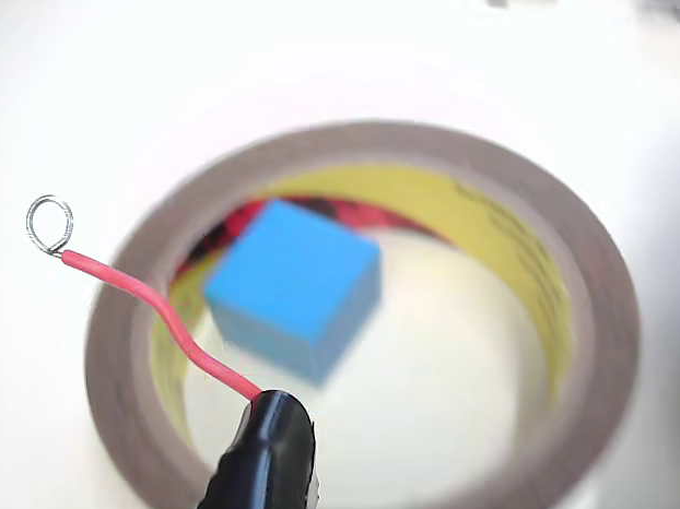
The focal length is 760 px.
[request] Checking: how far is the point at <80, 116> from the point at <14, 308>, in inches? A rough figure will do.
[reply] About 5 inches.
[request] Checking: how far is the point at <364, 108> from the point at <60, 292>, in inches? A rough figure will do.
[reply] About 7 inches.
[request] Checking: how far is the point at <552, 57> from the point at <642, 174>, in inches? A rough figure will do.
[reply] About 4 inches.
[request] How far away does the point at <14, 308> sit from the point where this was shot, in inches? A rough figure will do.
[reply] About 13 inches.
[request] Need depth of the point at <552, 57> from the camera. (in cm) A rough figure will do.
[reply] About 40 centimeters.
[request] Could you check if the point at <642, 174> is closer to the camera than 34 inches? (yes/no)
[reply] Yes.
